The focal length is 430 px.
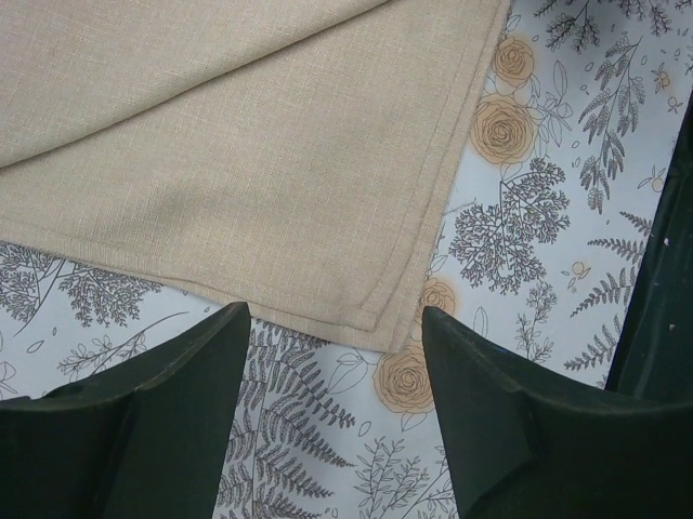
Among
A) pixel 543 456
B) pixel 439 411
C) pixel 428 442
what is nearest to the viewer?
pixel 543 456

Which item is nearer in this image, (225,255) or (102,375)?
(102,375)

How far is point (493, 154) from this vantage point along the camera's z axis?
236 mm

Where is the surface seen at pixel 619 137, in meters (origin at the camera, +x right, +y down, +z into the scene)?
(0.167, -0.074, 0.248)

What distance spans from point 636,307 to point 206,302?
0.24 metres

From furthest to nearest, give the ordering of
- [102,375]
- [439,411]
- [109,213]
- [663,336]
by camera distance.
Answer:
[663,336], [109,213], [439,411], [102,375]

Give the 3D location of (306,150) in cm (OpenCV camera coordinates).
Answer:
(-1.6, -5.8, 22.0)

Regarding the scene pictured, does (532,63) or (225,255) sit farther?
(532,63)

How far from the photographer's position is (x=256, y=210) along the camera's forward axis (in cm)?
21.7

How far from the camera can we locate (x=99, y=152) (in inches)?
8.20

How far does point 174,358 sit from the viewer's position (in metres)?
0.09

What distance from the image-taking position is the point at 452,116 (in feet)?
0.76

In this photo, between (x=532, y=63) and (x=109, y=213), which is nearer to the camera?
(x=109, y=213)

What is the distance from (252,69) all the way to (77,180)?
4.06 inches

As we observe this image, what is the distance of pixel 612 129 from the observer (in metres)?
0.25

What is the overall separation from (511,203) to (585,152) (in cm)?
5.7

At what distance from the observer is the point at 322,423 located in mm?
220

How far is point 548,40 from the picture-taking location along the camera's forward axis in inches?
9.57

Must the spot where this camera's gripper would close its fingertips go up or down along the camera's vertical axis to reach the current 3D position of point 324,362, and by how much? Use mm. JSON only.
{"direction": "down", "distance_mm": 34}

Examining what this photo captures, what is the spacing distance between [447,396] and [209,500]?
67mm

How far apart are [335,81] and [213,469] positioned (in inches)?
7.47

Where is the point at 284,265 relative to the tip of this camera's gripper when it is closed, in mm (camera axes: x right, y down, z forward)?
(-26, -17, 69)

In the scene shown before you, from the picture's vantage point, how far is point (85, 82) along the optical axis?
0.21 metres

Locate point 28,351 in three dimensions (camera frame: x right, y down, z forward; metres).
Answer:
(-0.149, 0.043, 0.202)

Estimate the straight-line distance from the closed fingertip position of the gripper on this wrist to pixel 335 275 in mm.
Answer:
72

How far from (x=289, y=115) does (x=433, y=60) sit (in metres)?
0.09

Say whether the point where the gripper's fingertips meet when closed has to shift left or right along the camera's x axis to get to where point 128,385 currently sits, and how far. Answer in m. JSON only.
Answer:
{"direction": "left", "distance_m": 0.037}
